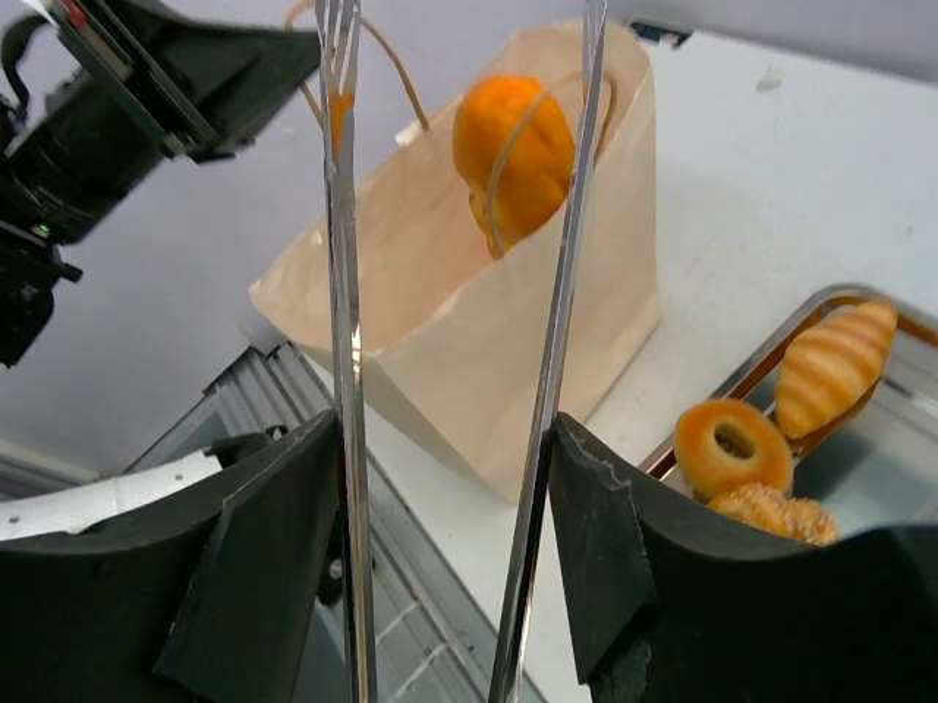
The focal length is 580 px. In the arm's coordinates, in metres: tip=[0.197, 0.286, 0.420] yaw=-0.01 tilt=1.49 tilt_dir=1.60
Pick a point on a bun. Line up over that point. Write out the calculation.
Bun: at (836, 359)
Spot straight below the gripper: (671, 640)
Gap right in the picture: about 0.171 m
Gap up in the picture: about 0.190 m
Picture right, in the arm's axes = (cos(yaw), sin(yaw)) = (cos(-0.01), sin(-0.01)) = (1.000, -0.010)
Picture up, in the arm's axes = (-sin(yaw), cos(yaw)) = (0.010, 1.000)
Move = gap right * picture right + gap up * picture up = 0.171 * (1.000, -0.010) + 0.190 * (0.010, 1.000) = (0.173, 0.188) m
Target = tip + move = (0.197, 0.286) + (0.173, 0.188) = (0.370, 0.474) m
Length of the move = sqrt(0.173^2 + 0.188^2) = 0.255 m
Lined up already (within 0.02 m)? 0.255 >= 0.02, so no
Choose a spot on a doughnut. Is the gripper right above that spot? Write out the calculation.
Doughnut: at (727, 445)
Spot straight below the gripper: (671, 640)
Gap right in the picture: about 0.076 m
Gap up in the picture: about 0.140 m
Picture right, in the arm's axes = (cos(yaw), sin(yaw)) = (cos(-0.01), sin(-0.01)) = (1.000, -0.010)
Picture up, in the arm's axes = (-sin(yaw), cos(yaw)) = (0.010, 1.000)
Move = gap right * picture right + gap up * picture up = 0.076 * (1.000, -0.010) + 0.140 * (0.010, 1.000) = (0.077, 0.139) m
Target = tip + move = (0.197, 0.286) + (0.077, 0.139) = (0.274, 0.425) m
Length of the move = sqrt(0.077^2 + 0.139^2) = 0.159 m
Lined up (within 0.02 m)? 0.159 >= 0.02, so no
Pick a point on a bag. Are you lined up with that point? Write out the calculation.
Bag: at (455, 318)
Spot straight below the gripper: (671, 640)
Gap right in the picture: about -0.049 m
Gap up in the picture: about 0.125 m
Picture right, in the arm's axes = (cos(yaw), sin(yaw)) = (cos(-0.01), sin(-0.01)) = (1.000, -0.010)
Picture up, in the arm's axes = (-sin(yaw), cos(yaw)) = (0.010, 1.000)
Move = gap right * picture right + gap up * picture up = -0.049 * (1.000, -0.010) + 0.125 * (0.010, 1.000) = (-0.048, 0.125) m
Target = tip + move = (0.197, 0.286) + (-0.048, 0.125) = (0.149, 0.411) m
Length of the move = sqrt((-0.048)^2 + 0.125^2) = 0.134 m
Lined up (within 0.02 m)? 0.134 >= 0.02, so no
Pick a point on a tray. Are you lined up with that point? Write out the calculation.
Tray: at (871, 472)
Spot straight below the gripper: (671, 640)
Gap right in the picture: about 0.175 m
Gap up in the picture: about 0.112 m
Picture right, in the arm's axes = (cos(yaw), sin(yaw)) = (cos(-0.01), sin(-0.01)) = (1.000, -0.010)
Picture up, in the arm's axes = (-sin(yaw), cos(yaw)) = (0.010, 1.000)
Move = gap right * picture right + gap up * picture up = 0.175 * (1.000, -0.010) + 0.112 * (0.010, 1.000) = (0.176, 0.110) m
Target = tip + move = (0.197, 0.286) + (0.176, 0.110) = (0.373, 0.396) m
Length of the move = sqrt(0.176^2 + 0.110^2) = 0.208 m
Lined up (within 0.02 m)? 0.208 >= 0.02, so no
